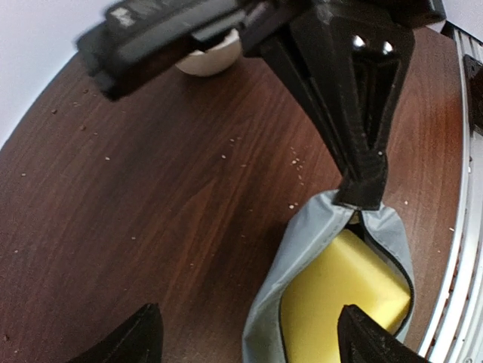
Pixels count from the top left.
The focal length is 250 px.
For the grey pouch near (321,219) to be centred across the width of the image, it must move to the left.
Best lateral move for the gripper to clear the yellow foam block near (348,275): left.
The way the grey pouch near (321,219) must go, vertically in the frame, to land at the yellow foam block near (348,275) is down.
